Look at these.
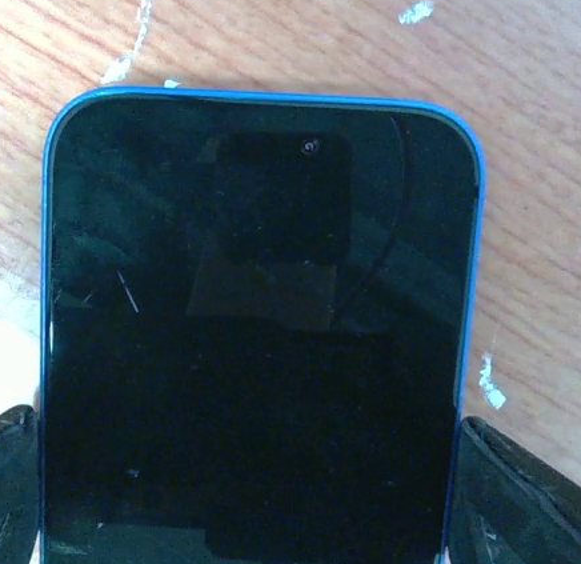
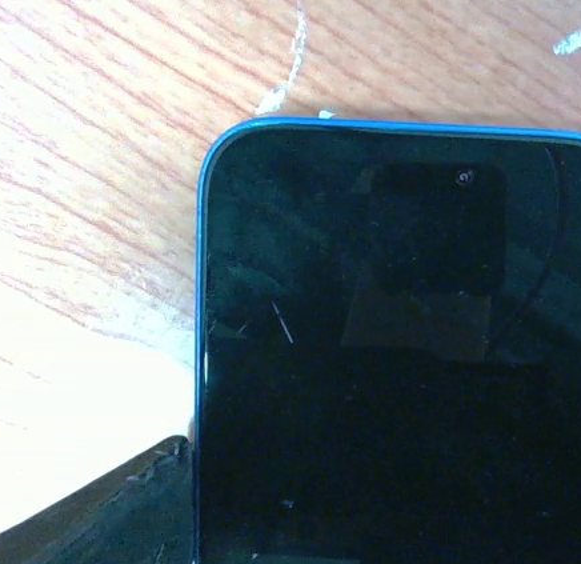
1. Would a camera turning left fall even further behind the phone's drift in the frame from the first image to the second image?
yes
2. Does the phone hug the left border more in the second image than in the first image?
no
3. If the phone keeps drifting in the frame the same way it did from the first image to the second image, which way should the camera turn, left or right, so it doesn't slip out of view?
right
